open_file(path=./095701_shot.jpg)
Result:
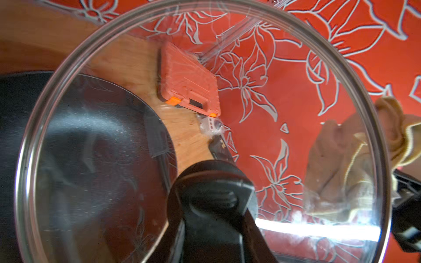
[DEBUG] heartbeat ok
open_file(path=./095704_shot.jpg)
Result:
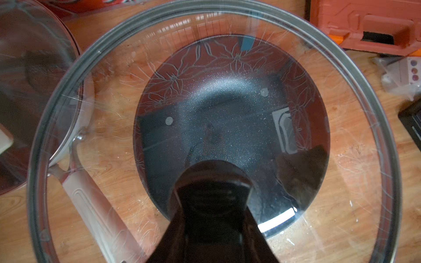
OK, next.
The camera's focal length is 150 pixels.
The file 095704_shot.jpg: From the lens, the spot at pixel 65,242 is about 300 mm away.
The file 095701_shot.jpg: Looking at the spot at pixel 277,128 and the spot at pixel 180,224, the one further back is the spot at pixel 277,128.
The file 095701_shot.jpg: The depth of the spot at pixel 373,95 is 462 mm.
